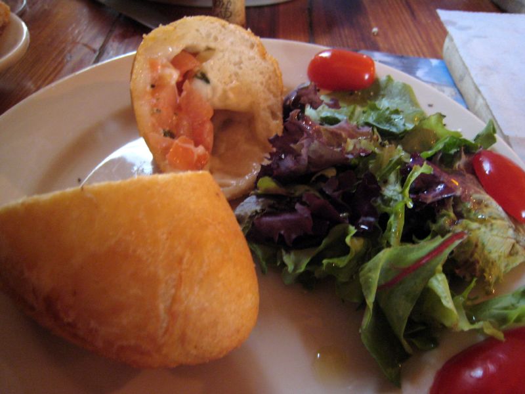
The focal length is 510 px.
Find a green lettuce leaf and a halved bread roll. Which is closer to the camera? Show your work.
Green lettuce leaf: at (398, 295), depth ≈ 17.0 cm
Halved bread roll: at (208, 99), depth ≈ 22.2 cm
Compare the depths: 17.0 < 22.2
Closer to the camera: green lettuce leaf
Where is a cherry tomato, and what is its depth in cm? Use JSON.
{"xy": [341, 70], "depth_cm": 25.0}
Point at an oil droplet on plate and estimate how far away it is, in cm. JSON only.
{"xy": [332, 365], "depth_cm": 17.0}
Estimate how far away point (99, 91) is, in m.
0.232
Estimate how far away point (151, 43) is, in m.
0.216
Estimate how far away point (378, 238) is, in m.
0.189
